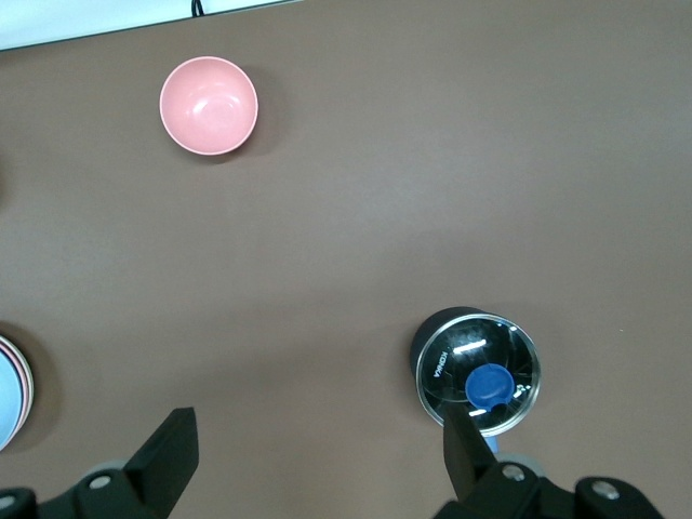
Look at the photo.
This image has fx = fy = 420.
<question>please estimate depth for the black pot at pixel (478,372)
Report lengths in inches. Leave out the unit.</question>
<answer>21.2</answer>
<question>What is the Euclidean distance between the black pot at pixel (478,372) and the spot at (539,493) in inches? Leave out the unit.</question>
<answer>18.3</answer>
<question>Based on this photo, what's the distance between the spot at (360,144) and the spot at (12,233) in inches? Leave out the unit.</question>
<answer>21.9</answer>
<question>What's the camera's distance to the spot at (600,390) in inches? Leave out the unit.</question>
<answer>26.1</answer>
